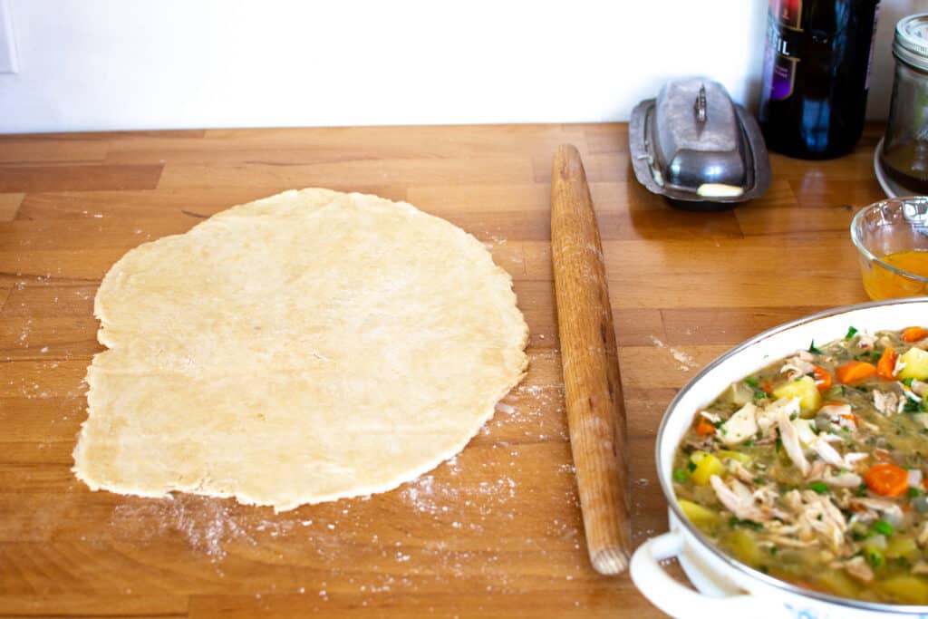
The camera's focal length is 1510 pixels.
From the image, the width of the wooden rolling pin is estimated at 4.3cm.
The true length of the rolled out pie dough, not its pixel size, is 35.2cm.
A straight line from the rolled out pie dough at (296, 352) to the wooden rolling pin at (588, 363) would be 24.0cm long.
